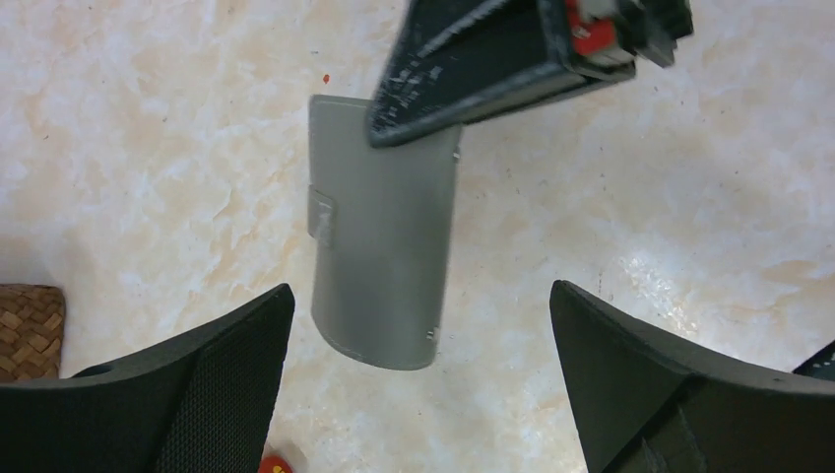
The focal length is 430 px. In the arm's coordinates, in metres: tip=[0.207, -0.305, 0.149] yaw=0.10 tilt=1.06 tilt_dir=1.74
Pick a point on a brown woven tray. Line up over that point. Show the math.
Brown woven tray: at (30, 303)
Going straight down, the gripper lands at: (430, 294)
Offset right in the image ≈ -0.294 m
Offset up in the image ≈ -0.001 m
Image right, in the arm's axes = (cos(yaw), sin(yaw)) = (cos(0.10), sin(0.10)) = (0.995, 0.100)
Image up, in the arm's axes = (-sin(yaw), cos(yaw)) = (-0.100, 0.995)
Move = offset right × image right + offset up × image up = -0.294 × (0.995, 0.100) + (-0.001) × (-0.100, 0.995) = (-0.292, -0.030) m
Goal = tip + move = (0.207, -0.305) + (-0.292, -0.030) = (-0.085, -0.335) m
Length of the move = √((-0.292)² + (-0.030)²) = 0.294 m
Lined up already (within 0.02 m)? 0.294 ≥ 0.02, so no
